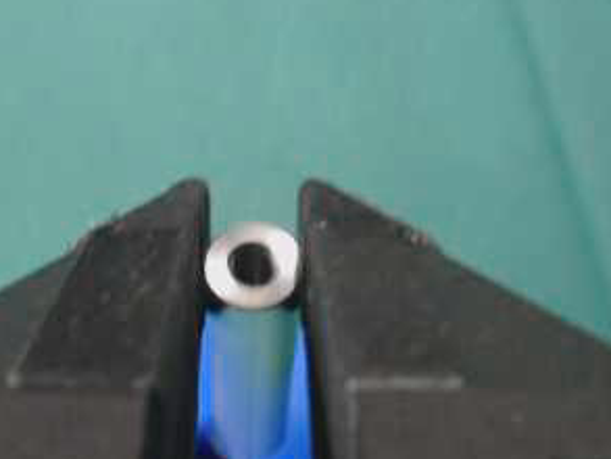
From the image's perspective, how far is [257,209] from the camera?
0.906 ft

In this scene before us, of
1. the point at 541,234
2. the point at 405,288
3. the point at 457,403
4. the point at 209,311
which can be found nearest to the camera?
the point at 457,403

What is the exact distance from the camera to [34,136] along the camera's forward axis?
0.282 metres

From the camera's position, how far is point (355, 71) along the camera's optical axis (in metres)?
0.291

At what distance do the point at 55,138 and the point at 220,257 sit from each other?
0.491 ft

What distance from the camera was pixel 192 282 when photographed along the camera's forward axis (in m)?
0.131

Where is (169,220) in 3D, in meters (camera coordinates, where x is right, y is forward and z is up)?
(-0.013, 0.133, 0.001)

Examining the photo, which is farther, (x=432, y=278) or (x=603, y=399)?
(x=432, y=278)

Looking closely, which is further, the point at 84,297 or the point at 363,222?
the point at 363,222

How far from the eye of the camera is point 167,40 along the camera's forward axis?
0.963ft

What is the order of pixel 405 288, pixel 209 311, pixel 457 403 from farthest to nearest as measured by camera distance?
pixel 209 311 > pixel 405 288 > pixel 457 403

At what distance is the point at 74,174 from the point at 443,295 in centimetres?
17.5

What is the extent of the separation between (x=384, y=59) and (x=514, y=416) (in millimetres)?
206

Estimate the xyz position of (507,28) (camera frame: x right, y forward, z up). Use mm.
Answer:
(44, 297, 44)

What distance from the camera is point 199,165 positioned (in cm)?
28.0

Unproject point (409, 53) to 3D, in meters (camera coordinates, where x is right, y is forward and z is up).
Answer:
(0.023, 0.294, 0.038)

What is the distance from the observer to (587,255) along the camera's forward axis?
0.274 metres

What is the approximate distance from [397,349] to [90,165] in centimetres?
18.4

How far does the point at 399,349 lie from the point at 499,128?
18.8 centimetres

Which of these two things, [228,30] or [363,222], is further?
[228,30]

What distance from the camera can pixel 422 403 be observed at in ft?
0.311

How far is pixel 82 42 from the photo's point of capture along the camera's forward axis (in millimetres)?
293
